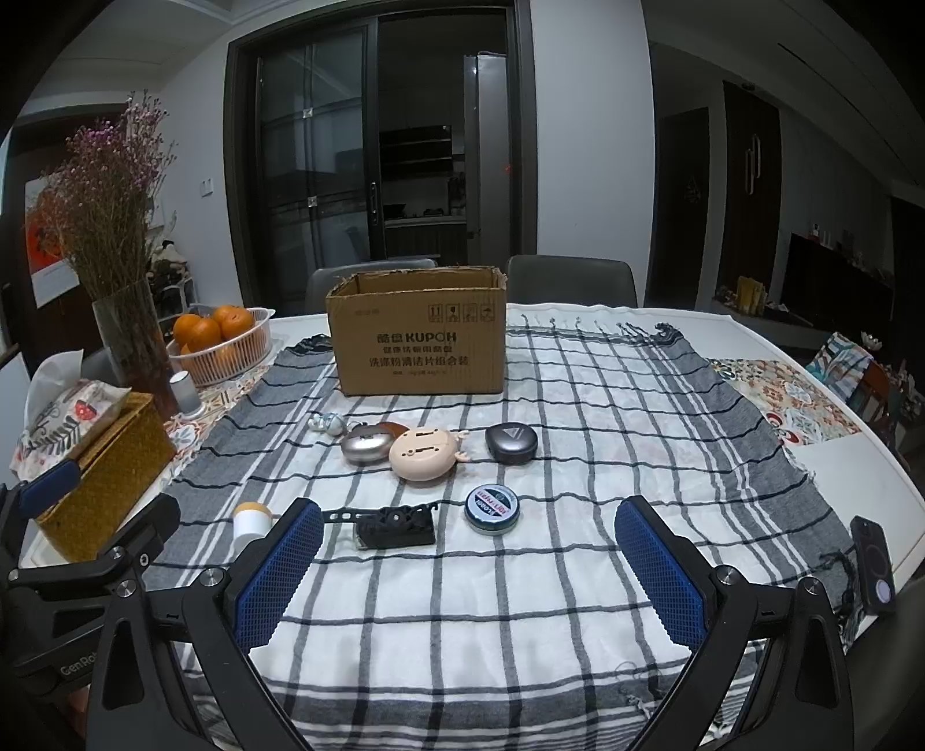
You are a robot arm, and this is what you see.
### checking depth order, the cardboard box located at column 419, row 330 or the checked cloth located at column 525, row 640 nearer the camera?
checked cloth

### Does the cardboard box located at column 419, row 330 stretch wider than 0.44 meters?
No

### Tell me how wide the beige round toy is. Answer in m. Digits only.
0.076

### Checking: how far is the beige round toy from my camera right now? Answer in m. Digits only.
0.339

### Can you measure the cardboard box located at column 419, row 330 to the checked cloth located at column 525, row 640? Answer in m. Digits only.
0.359

